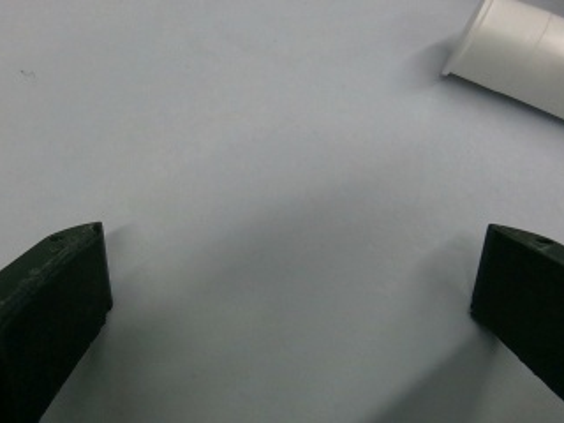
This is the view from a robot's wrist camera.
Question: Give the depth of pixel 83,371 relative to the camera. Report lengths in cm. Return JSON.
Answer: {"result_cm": 8.9}

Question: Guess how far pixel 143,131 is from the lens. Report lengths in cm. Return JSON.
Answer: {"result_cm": 12.1}

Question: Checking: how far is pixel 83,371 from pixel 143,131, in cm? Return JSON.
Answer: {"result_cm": 7.2}

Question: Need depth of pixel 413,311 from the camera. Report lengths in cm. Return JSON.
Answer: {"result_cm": 10.0}

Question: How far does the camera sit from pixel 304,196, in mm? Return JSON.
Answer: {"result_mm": 113}

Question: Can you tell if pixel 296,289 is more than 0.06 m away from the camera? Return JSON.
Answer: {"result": true}

